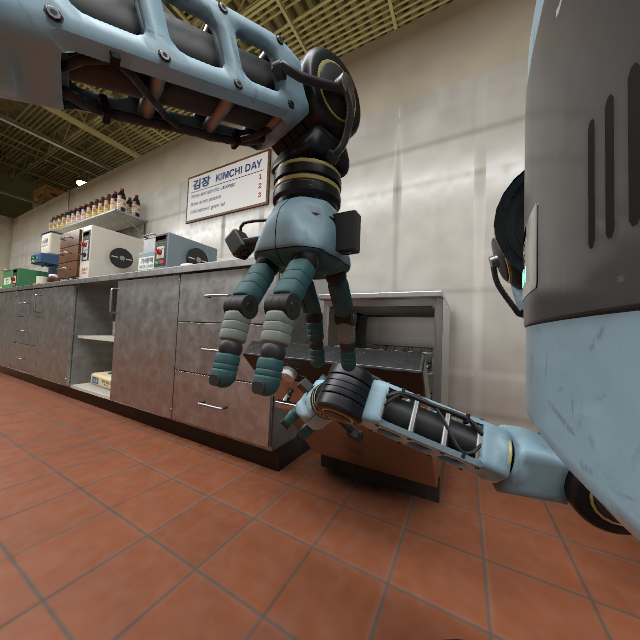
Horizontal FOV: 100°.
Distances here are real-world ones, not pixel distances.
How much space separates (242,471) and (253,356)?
2.096 feet

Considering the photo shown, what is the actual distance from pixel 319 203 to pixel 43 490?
1326mm

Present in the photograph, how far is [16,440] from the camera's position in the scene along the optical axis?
124.9cm

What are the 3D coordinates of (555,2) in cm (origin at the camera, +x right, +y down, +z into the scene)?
(9.0, -12.2, 10.2)

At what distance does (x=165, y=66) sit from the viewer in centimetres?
13.6

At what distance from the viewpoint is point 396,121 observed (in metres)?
1.540

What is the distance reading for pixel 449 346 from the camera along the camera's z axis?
1.346 metres

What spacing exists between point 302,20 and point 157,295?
18.392ft

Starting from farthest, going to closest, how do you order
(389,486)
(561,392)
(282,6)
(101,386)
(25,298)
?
(282,6) > (25,298) > (101,386) > (389,486) > (561,392)

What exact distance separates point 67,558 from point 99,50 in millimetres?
1005

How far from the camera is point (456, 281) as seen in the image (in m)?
1.347

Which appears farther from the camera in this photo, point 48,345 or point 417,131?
point 48,345

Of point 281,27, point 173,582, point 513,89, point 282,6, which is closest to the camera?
point 173,582

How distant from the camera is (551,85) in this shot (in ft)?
0.344

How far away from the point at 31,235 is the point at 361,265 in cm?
572.0

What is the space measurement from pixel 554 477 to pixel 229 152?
8.718ft

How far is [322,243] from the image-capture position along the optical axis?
0.196 metres

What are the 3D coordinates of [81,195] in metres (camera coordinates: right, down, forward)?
(-3.135, -1.636, 3.506)

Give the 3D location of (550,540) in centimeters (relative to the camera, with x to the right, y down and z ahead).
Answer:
(65.8, 63.0, 76.2)

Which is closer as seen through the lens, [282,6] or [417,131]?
[417,131]

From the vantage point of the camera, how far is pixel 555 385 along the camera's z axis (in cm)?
9.9

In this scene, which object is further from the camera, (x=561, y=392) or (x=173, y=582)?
(x=173, y=582)

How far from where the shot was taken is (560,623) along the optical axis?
539mm
